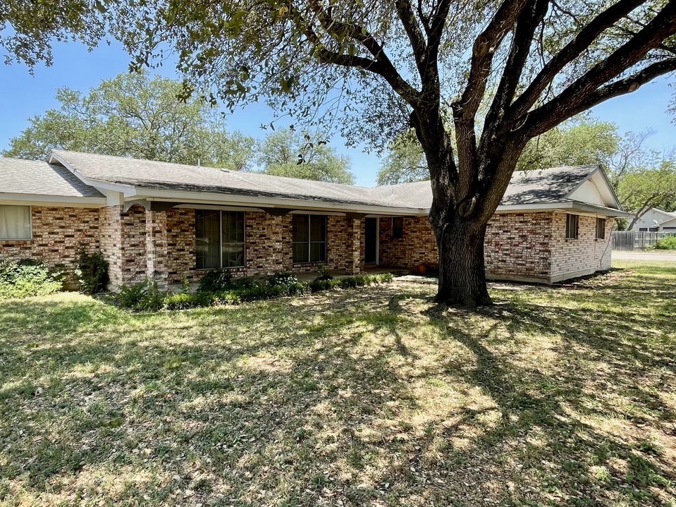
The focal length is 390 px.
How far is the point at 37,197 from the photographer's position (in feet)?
29.0

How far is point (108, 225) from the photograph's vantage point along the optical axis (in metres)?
9.91

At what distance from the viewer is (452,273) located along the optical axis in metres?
8.62

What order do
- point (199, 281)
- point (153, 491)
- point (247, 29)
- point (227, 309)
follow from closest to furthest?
point (153, 491), point (247, 29), point (227, 309), point (199, 281)

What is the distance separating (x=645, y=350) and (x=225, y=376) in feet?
19.2

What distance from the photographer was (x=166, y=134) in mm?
25453

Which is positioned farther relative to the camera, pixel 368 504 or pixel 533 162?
pixel 533 162

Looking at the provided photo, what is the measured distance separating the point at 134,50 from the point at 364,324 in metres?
5.78

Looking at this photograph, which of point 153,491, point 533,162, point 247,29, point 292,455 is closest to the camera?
point 153,491

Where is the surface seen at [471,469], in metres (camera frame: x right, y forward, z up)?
(0.94, 2.94, -1.57)

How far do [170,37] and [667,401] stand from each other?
25.4 ft

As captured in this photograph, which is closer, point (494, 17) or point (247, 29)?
point (247, 29)

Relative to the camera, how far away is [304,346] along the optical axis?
5666mm

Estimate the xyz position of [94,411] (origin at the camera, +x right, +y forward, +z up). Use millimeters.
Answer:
(-2334, 3491, -1503)

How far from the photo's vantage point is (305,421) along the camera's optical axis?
3521 millimetres

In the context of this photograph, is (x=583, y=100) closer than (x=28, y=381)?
No

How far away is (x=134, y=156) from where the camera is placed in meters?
25.4

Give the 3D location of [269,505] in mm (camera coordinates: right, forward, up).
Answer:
(-448, 2433, -1597)

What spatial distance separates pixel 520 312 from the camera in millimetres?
8268

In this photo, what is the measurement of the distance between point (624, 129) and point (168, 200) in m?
37.2

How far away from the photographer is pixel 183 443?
308 centimetres

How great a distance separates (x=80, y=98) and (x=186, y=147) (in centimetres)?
734

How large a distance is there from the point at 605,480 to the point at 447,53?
323 inches
